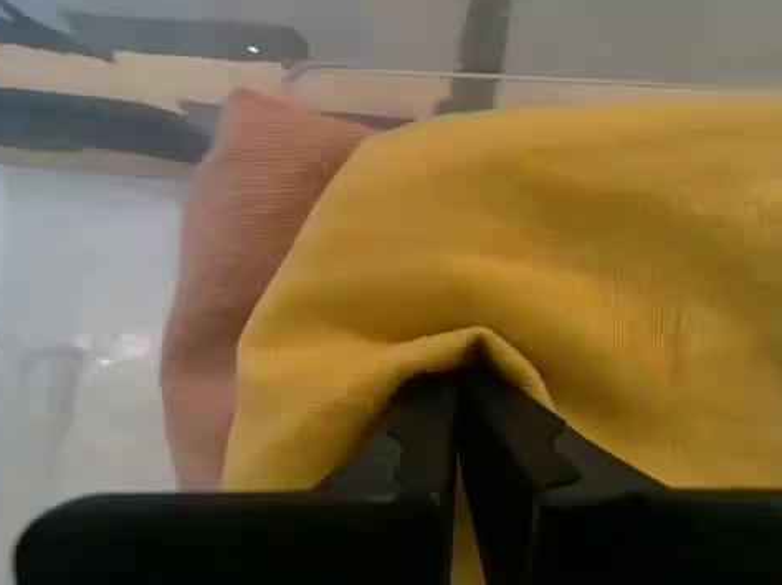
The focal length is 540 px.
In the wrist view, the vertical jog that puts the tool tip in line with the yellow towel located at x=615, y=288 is 0.011 m up.
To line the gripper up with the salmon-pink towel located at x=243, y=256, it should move 0.053 m left and 0.014 m up.
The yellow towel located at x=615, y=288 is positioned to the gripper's right.
